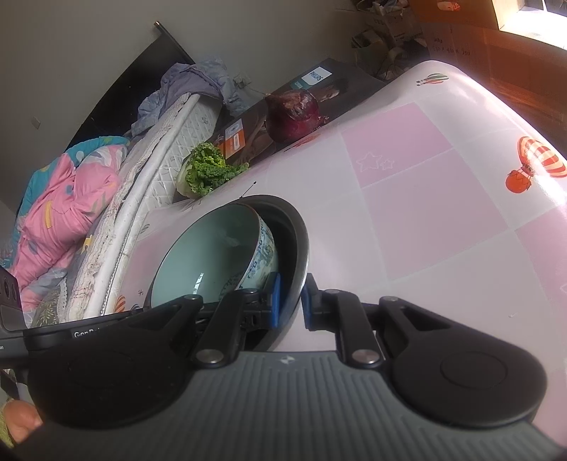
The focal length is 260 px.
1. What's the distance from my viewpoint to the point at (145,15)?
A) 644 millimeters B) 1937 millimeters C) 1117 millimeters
C) 1117 millimeters
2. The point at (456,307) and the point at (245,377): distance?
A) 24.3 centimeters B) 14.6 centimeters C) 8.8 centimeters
B) 14.6 centimeters
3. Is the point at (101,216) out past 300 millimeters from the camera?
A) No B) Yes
B) Yes
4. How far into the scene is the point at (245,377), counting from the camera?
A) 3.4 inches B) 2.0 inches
B) 2.0 inches
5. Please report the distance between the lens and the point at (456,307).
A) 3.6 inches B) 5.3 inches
B) 5.3 inches
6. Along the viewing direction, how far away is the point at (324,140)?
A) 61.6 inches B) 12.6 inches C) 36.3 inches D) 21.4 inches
B) 12.6 inches
